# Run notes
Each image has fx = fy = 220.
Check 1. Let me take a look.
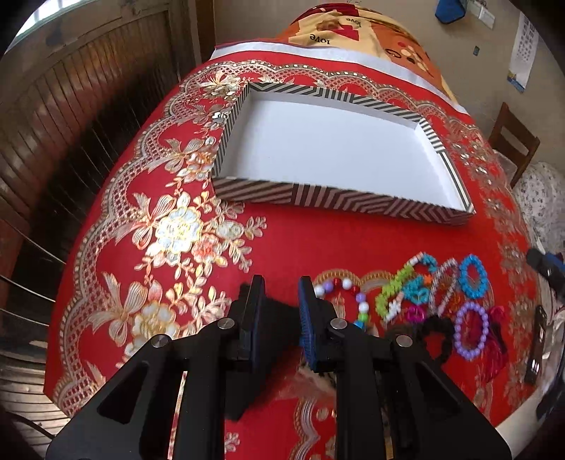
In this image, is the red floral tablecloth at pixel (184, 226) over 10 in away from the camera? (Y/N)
N.

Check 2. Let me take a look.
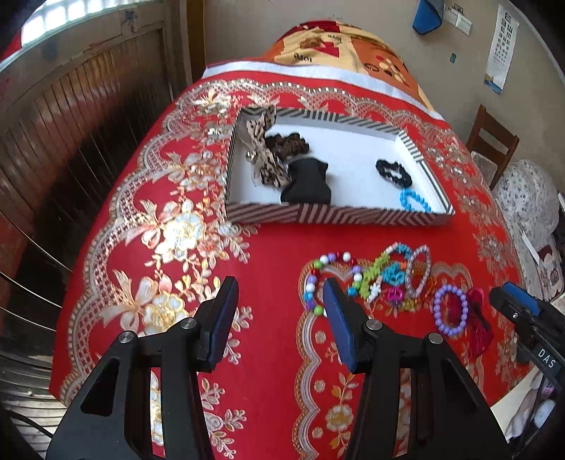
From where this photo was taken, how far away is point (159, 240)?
9.0 in.

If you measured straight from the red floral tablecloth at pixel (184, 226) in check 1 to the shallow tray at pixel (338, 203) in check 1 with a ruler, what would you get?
6.3 in.

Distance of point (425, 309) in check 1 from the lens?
6.6 in.

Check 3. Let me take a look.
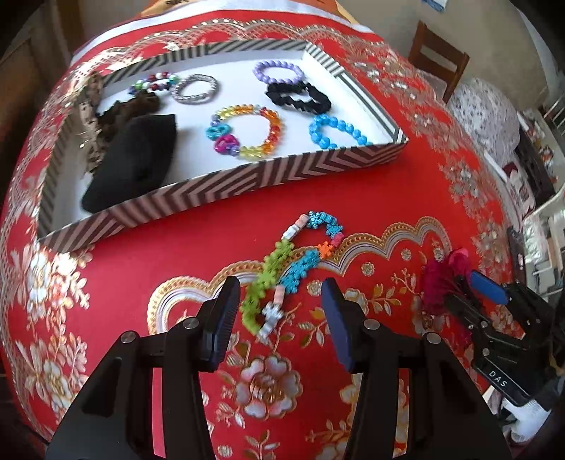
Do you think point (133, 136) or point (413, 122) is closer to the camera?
Point (133, 136).

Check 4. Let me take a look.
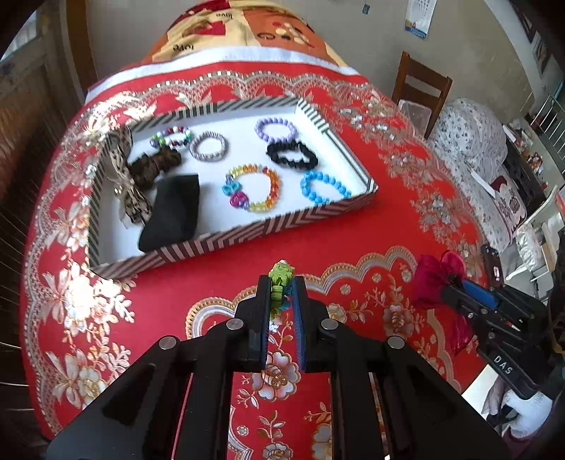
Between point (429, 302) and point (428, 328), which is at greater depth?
Point (428, 328).

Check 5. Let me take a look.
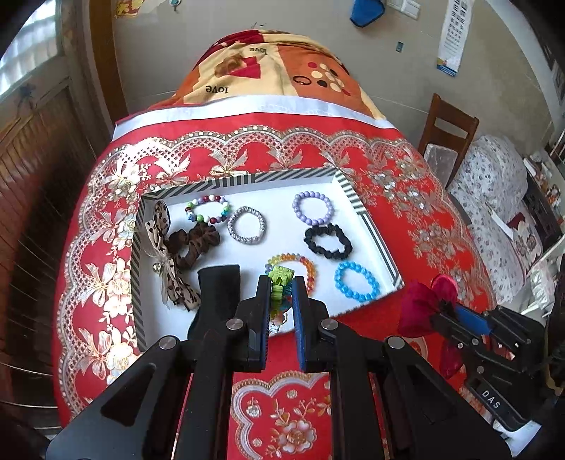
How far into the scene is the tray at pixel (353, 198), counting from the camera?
13.2 in.

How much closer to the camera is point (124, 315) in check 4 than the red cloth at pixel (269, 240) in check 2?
3.1 in.

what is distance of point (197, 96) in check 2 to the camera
16.1 in.

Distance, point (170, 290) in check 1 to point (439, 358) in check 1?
10.8 in.

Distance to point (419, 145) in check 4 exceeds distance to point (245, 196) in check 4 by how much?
6.2 in.

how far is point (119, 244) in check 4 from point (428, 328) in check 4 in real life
14.9 in.

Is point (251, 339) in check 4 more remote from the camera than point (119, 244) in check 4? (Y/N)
N.

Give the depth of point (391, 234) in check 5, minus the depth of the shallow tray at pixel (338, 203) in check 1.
5.0 in.

